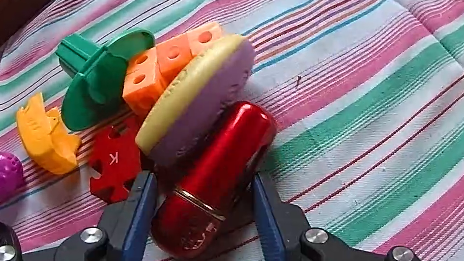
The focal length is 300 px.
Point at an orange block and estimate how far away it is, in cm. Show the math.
Pixel: (203, 36)
Edge pixels: (189, 44), (221, 29)
Size in pixels = √((221 − 189)² + (44 − 29)²) = 35 px
Actual size ≈ 1.9 cm
Depth = focal length × actual size / size in pixels = 300 × 1.9 / 35 = 16.3 cm
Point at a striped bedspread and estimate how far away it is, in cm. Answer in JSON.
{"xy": [436, 128], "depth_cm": 10.6}
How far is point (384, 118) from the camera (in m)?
0.12
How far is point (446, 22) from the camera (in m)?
0.13
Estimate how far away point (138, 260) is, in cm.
8.2
